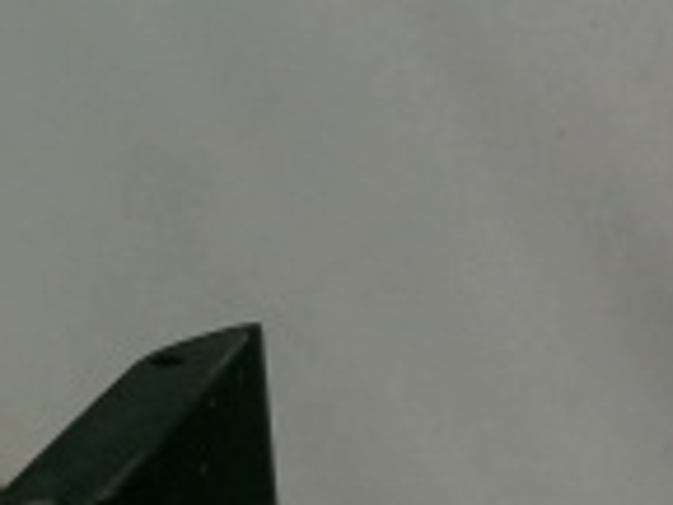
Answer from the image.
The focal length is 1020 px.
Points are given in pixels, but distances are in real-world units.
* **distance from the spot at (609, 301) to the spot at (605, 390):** 17 mm.
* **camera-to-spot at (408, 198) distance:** 198 mm.
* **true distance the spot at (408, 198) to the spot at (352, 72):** 26 mm.
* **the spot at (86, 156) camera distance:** 215 mm.
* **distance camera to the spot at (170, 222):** 211 mm.
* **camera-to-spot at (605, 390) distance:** 190 mm.
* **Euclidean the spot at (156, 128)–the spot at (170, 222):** 18 mm.
